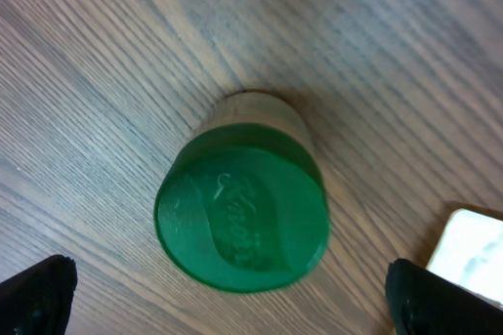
Query: How wide is the ribbed green cap, for grasping purposes? Use a full sentence.
Result: Side to side, the width of the ribbed green cap is about 2.4 inches.
Query: How far does the ribbed green cap lie from the point of view of this shot? Use a full sentence.
Result: The image puts the ribbed green cap at a depth of 4.4 inches.
